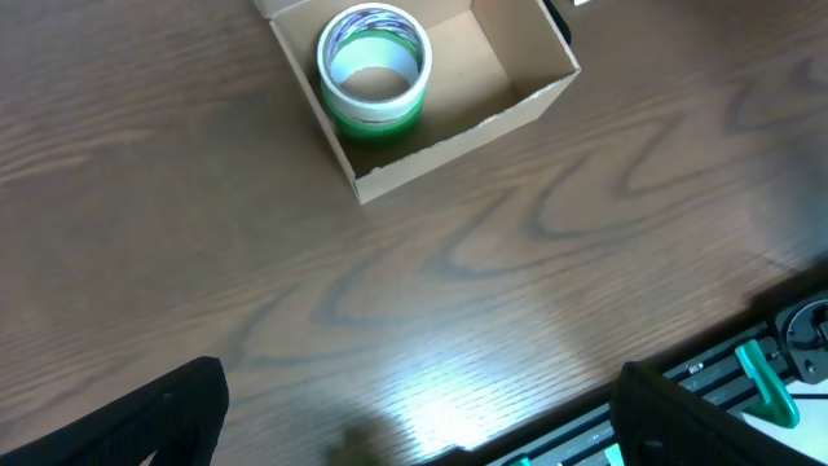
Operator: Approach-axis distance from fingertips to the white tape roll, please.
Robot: roughly 325 mm
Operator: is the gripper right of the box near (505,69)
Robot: no
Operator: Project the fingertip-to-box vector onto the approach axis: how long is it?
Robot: roughly 371 mm
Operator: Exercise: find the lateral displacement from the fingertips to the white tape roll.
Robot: left 36 mm
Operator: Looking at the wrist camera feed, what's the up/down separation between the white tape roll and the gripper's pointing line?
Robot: up 65 mm
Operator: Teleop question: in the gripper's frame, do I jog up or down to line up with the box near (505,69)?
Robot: up
